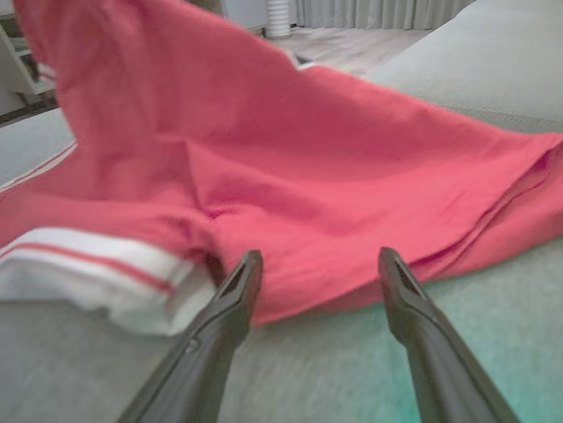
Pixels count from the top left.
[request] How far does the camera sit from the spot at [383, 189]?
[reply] I'd estimate 163 millimeters.
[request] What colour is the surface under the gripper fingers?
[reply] Greyish green
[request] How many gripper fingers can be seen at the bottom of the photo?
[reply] Two gripper fingers can be seen.
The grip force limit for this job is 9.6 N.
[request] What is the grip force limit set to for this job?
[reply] 9.6 N
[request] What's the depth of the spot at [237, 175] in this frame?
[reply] 157 millimeters or so.
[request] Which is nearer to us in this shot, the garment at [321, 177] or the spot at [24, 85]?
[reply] The garment at [321, 177] is nearer.
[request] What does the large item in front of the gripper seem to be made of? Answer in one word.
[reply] Fabric
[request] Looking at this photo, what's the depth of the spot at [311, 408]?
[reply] Around 88 millimeters.
